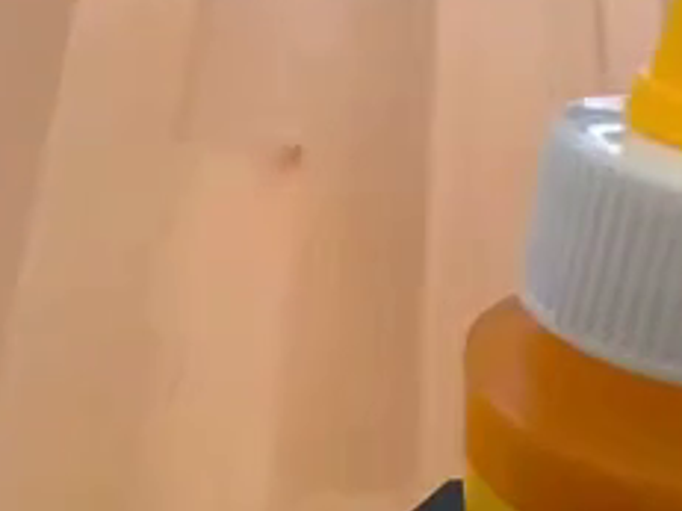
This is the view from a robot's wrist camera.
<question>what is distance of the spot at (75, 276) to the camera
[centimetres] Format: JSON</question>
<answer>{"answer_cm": 35}</answer>
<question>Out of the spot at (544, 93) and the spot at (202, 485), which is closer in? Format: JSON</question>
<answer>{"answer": "spot at (202, 485)"}</answer>
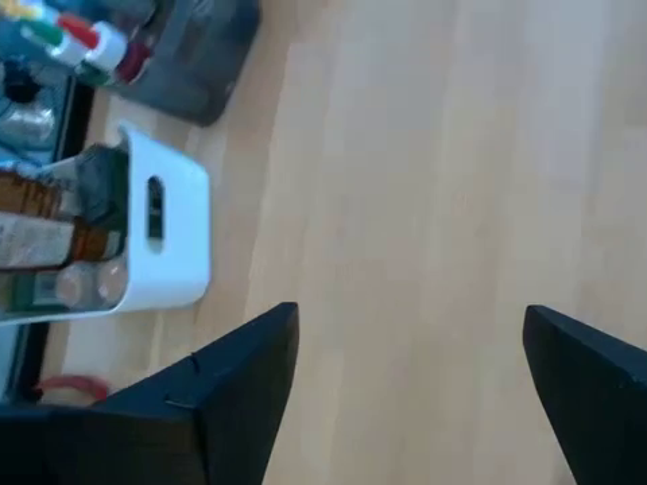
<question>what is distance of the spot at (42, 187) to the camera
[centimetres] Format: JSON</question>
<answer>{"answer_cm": 37}</answer>
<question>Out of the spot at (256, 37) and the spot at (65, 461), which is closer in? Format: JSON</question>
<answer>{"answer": "spot at (65, 461)"}</answer>
